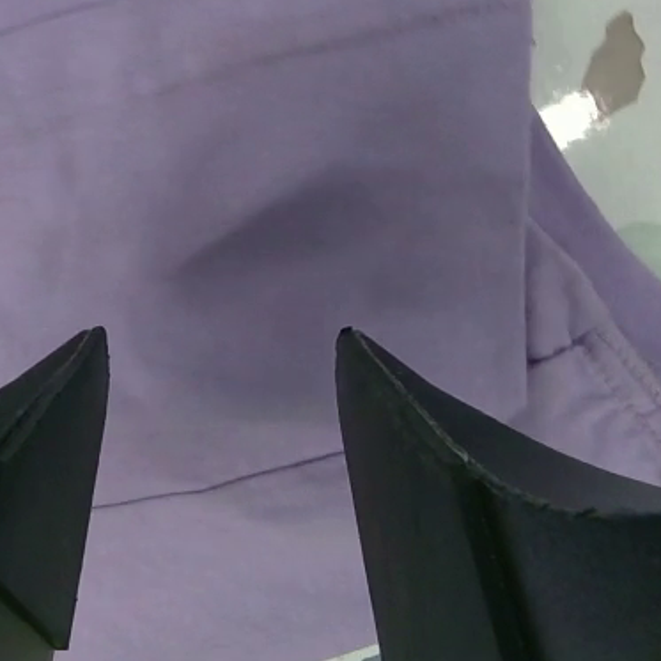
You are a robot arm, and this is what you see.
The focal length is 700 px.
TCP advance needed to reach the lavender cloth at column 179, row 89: 1.7in
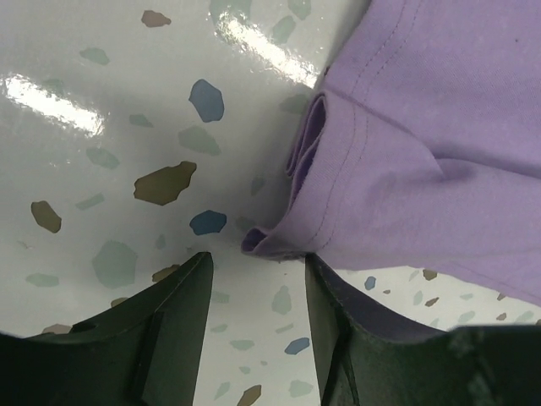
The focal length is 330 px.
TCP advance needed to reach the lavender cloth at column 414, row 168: 1.1in
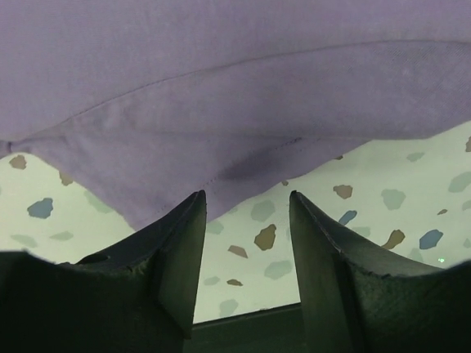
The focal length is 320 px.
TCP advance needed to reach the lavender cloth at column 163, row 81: 1.1in
